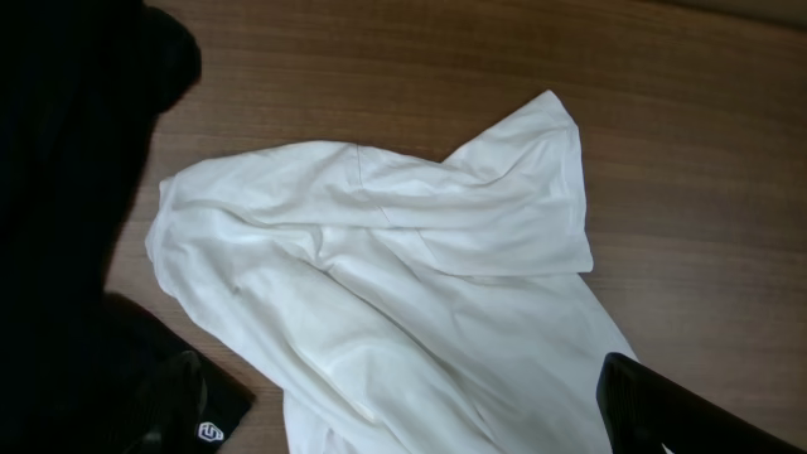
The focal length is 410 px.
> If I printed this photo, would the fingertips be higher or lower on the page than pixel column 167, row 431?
Higher.
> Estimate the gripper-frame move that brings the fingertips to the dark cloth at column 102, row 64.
21.9cm to the left, 4.9cm up, 24.5cm forward.
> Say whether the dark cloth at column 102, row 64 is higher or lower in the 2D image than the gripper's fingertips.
Higher.
